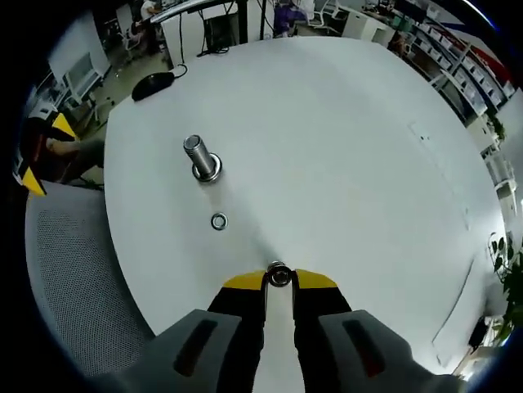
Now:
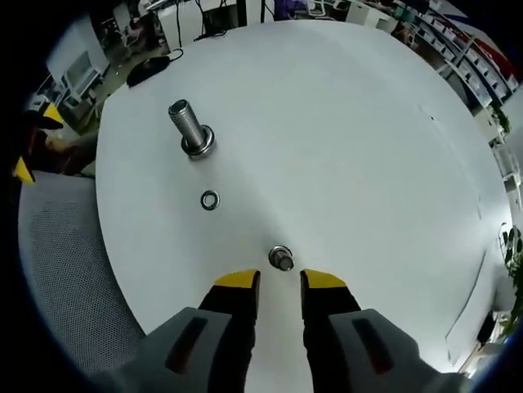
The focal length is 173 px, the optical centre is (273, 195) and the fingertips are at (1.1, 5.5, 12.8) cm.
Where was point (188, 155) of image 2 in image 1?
[198, 181]
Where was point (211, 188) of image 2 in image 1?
[220, 211]
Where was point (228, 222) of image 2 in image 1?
[234, 242]
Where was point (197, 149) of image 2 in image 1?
[207, 176]
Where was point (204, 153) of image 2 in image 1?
[214, 180]
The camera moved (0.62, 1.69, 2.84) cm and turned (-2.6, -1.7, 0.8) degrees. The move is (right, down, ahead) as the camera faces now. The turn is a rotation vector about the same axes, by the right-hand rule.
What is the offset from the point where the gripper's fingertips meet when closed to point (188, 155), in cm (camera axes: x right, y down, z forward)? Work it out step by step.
In image 1: (198, 181)
Lens distortion: too large to triangulate
Depth ≈ 17.0 cm
Right of the camera ≈ -9.4 cm
Down from the camera ≈ -4.4 cm
Offset = (right, down, depth) − fingertips = (-9.4, -4.4, 17.0) − (1.1, 5.5, 12.8) = (-10.5, -9.9, 4.2) cm
Would the fingertips close on that exact spot? no
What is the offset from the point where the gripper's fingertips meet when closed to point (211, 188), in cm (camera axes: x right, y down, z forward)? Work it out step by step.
In image 1: (220, 211)
Lens distortion: small
Corrected for the turn = (220, 211) rotated by (2.6, 1.7, -0.8) degrees = (226, 204)
Shift in y = 204 − 188 = 16 px
Pixels from centre = 204 − 195 = 9 px
Depth = (focal length × move down − pixels from centre × move ahead) / shift = (173 × 1.69 − 9 × 2.84) / 16 = (292.37 − 25.56) / 16 = 266.81 / 16 = 16.7 cm
Right of the camera ≈ -6.3 cm
Down from the camera ≈ -0.7 cm
Offset = (right, down, depth) − fingertips = (-6.3, -0.7, 16.7) − (1.1, 5.5, 12.8) = (-7.4, -6.2, 3.9) cm
Would the fingertips close on that exact spot? no
